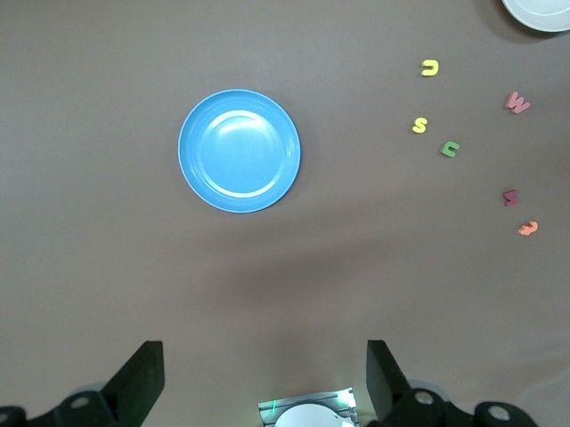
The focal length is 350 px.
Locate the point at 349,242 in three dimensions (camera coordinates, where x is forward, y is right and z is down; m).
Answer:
(0.616, 0.110, 0.045)

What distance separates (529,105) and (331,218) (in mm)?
371

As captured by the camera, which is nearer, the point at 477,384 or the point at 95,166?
the point at 95,166

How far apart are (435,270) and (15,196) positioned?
2.477 ft

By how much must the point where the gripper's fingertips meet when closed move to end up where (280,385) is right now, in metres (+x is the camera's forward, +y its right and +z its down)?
(0.521, -0.003, 0.274)

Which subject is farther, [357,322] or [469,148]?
[357,322]

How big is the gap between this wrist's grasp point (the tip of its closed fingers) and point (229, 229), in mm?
457

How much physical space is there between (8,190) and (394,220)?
674 millimetres

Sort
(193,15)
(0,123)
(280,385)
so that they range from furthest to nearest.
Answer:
(280,385) > (0,123) > (193,15)

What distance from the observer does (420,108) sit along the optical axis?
0.564m

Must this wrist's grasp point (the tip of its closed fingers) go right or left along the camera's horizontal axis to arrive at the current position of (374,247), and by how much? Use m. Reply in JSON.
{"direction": "right", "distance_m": 0.166}

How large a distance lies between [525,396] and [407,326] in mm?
299

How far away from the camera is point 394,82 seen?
1.819 ft

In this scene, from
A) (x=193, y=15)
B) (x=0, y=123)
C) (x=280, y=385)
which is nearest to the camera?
(x=193, y=15)

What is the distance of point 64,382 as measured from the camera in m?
0.681

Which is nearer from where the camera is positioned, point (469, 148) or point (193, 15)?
point (193, 15)

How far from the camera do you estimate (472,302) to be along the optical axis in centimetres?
64.5

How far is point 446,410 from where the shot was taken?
9.9 centimetres

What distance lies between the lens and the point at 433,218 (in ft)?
1.991

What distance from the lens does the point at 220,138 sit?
56.8 cm

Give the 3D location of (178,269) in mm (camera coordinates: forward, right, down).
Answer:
(626, -198, 96)

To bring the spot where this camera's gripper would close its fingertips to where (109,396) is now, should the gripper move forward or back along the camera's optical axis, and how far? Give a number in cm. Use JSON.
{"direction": "back", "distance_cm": 5.2}

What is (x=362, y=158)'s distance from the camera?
58.2 cm

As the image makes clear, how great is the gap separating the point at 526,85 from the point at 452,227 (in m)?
0.257

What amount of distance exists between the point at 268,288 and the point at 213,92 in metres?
0.354

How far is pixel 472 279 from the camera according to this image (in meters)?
0.634

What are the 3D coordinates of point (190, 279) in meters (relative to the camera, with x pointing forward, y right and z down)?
(0.631, -0.179, 0.114)
